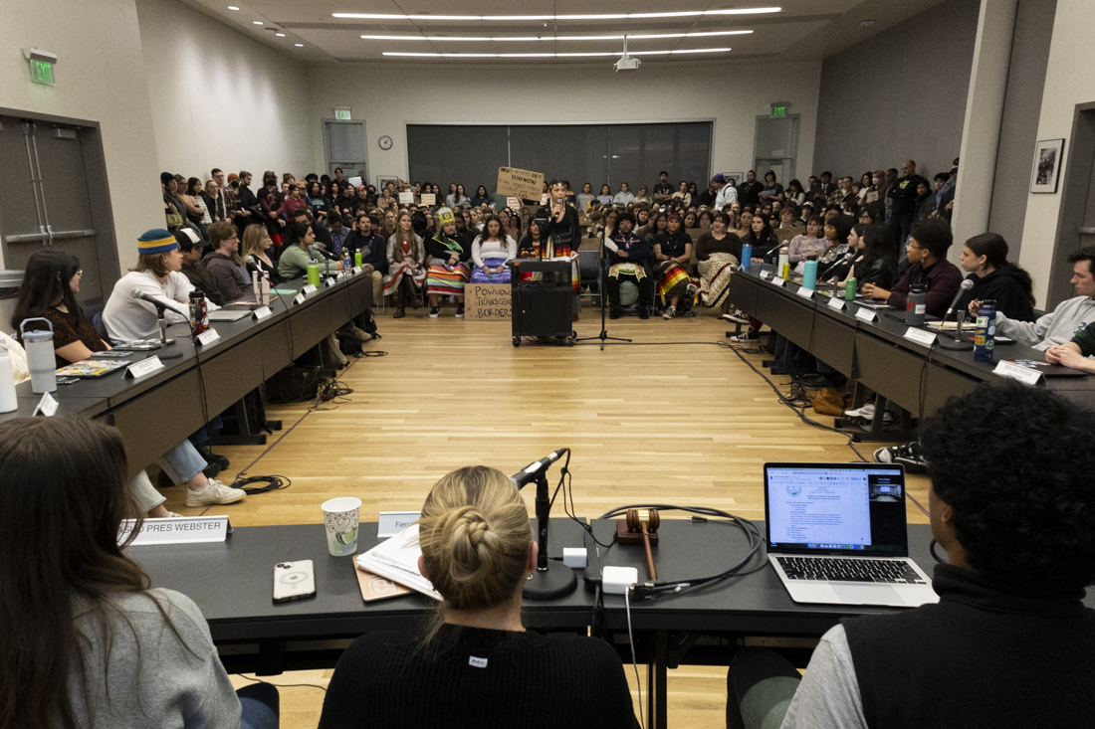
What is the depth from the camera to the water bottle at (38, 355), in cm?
258.0
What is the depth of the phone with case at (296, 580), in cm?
151.8
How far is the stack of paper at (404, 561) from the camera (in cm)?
157.9
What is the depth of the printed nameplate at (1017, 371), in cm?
271.5
